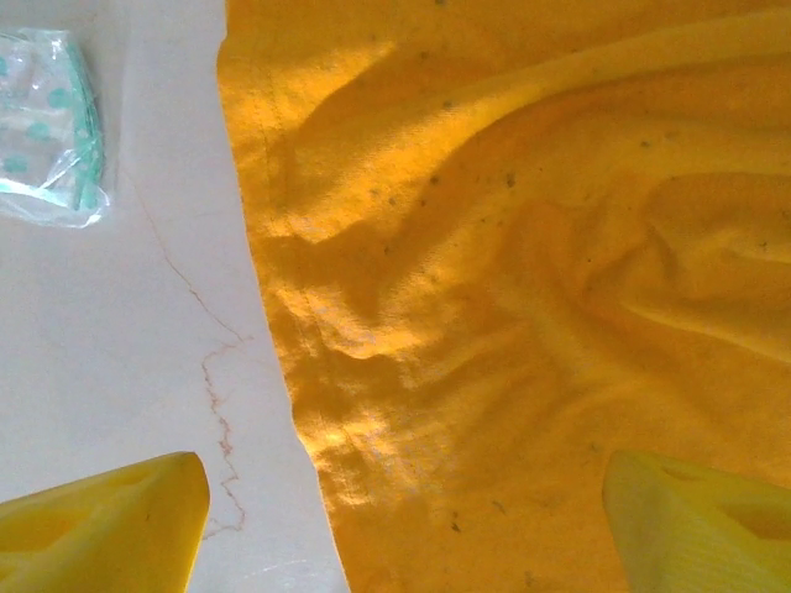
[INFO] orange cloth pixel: (519, 272)
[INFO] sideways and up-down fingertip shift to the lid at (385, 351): Can't see any lid
